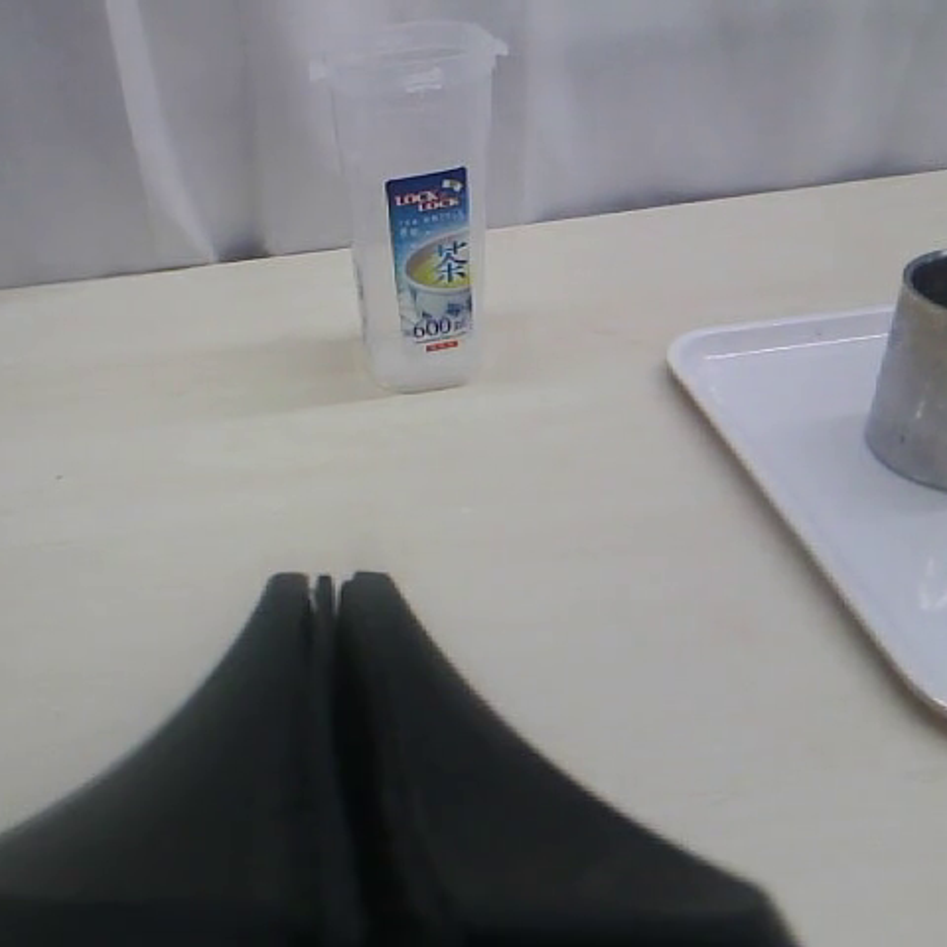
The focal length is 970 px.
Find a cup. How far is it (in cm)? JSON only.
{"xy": [924, 415], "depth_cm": 40.0}
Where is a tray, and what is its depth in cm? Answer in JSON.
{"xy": [784, 385], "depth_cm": 48.0}
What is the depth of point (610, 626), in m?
0.360
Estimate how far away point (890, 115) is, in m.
0.673
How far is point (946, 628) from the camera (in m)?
0.344
